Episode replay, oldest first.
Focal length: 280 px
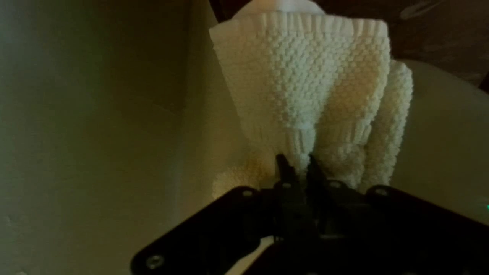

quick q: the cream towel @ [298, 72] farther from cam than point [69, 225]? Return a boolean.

false

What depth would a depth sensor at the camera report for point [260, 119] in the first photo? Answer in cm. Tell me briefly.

Its depth is about 16.2 cm.

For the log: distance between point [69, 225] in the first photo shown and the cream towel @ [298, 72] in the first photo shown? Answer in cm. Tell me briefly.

About 24.3 cm.

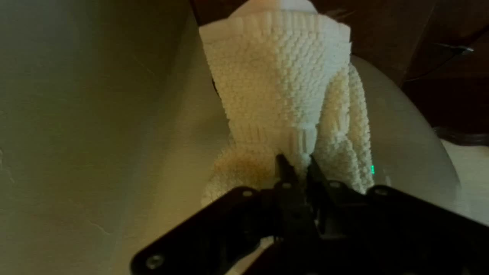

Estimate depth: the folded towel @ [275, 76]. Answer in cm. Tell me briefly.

Looks like 14.6 cm.

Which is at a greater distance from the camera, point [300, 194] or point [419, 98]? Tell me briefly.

Farther: point [419, 98]

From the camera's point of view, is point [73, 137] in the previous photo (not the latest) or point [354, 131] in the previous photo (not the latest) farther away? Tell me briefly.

Point [73, 137] in the previous photo (not the latest) is farther.

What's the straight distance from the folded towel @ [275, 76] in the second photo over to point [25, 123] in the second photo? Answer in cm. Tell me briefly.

Around 28.8 cm.

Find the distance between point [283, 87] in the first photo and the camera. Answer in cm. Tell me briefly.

14.8 cm.

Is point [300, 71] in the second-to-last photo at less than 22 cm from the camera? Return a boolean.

true

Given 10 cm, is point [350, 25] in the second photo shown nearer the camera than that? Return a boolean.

false

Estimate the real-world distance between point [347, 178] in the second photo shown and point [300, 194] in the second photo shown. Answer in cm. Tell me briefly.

Looks like 5.6 cm.

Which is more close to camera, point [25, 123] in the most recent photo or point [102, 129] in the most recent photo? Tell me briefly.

It's point [25, 123] in the most recent photo.

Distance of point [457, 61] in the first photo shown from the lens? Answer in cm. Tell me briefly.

Around 25.8 cm.

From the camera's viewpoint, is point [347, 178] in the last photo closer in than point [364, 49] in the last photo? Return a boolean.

true

